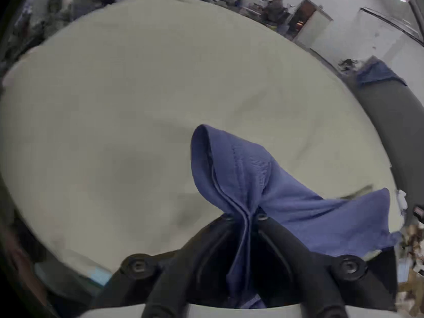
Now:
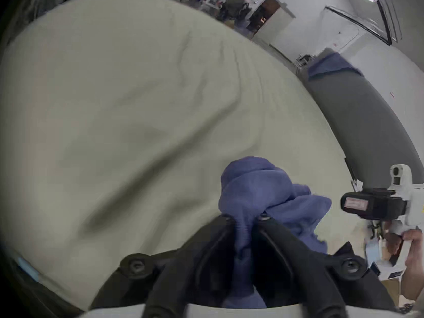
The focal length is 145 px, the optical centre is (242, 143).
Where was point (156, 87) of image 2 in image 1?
[264, 98]
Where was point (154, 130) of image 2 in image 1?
[276, 136]
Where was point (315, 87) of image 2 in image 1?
[363, 95]
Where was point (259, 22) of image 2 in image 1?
[297, 26]
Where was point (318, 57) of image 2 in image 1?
[365, 66]
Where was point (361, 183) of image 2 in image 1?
[404, 193]
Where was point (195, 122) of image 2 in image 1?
[299, 131]
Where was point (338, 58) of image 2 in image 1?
[382, 66]
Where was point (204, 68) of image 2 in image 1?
[287, 82]
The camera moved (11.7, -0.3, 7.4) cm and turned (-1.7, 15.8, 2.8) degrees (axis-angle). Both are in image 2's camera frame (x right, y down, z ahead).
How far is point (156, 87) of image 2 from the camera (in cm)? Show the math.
Same point in image 1: (264, 98)
Lens distortion: too large to triangulate
Estimated depth ≈ 22.5 cm
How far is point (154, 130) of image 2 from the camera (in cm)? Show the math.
Same point in image 1: (276, 136)
Lens distortion: too large to triangulate
Estimated depth ≈ 18.7 cm
